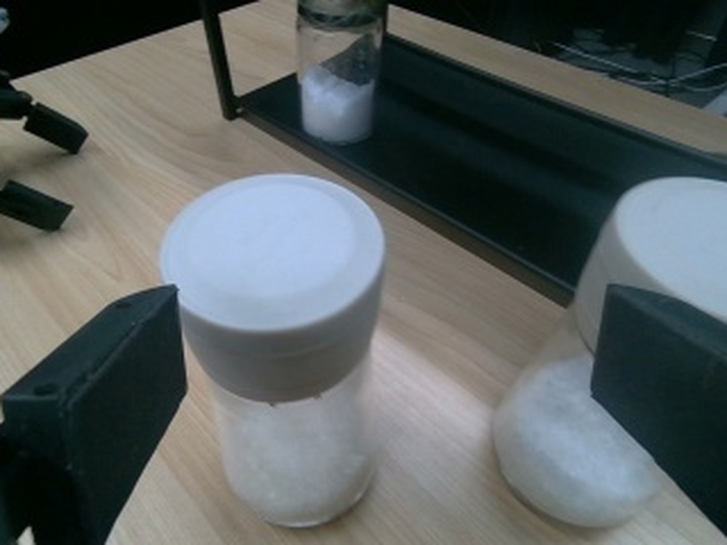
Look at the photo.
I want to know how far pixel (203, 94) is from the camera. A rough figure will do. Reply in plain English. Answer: The range from the camera to pixel (203, 94) is 408 mm.
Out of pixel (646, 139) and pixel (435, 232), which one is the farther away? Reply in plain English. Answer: In terms of distance to the camera, between pixel (646, 139) and pixel (435, 232) the larger belongs to pixel (646, 139).
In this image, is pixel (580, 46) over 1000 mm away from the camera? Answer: yep
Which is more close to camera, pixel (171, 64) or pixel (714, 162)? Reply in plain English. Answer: In the comparison between pixel (171, 64) and pixel (714, 162), the closer to the camera is pixel (714, 162).
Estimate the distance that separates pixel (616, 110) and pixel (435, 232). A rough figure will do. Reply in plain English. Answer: As the crow flies, pixel (616, 110) to pixel (435, 232) is 229 mm.
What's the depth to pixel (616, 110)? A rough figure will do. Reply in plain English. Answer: The distance between the camera and pixel (616, 110) comes out to 414 mm.
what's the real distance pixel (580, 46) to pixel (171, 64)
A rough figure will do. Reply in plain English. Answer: The direct distance between pixel (580, 46) and pixel (171, 64) works out to 2111 mm.
